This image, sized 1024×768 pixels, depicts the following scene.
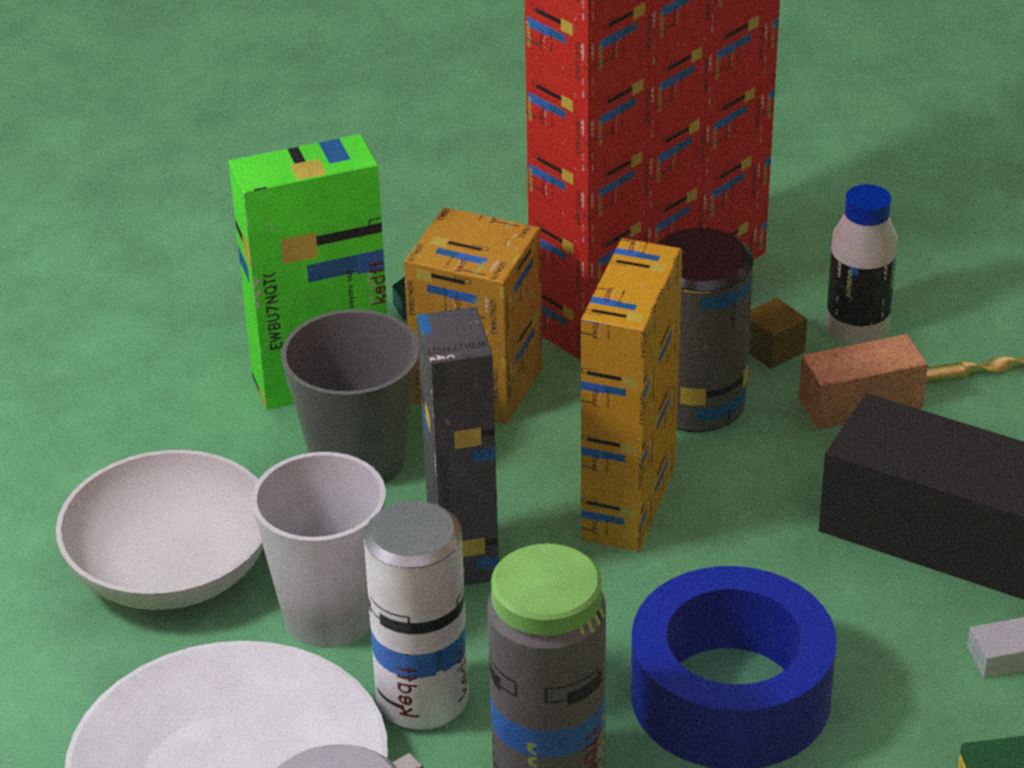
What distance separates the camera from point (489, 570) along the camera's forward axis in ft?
4.81

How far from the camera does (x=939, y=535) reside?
145.5 cm

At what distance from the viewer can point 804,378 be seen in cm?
158.4

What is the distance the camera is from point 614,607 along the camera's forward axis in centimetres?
145.4

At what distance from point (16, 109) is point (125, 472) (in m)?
0.50

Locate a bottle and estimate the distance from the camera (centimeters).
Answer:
[862,267], 161.0 centimeters

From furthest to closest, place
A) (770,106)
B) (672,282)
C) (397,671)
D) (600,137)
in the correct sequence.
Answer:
(770,106)
(600,137)
(672,282)
(397,671)

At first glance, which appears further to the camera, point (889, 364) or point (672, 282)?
point (889, 364)

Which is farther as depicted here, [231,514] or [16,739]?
[231,514]

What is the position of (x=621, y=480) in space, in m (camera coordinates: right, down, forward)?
(0.066, 0.058, 1.459)

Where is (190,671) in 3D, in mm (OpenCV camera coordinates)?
(-185, 165, 1393)

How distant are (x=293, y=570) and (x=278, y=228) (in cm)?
24.6

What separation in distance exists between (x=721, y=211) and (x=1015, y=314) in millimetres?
215

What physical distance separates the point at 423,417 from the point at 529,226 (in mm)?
186

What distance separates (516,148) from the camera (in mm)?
1846

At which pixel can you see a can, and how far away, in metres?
(712, 327), 1.521 metres

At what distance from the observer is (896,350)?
1581 mm

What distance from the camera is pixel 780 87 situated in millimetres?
1907

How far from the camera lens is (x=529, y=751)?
1.29m
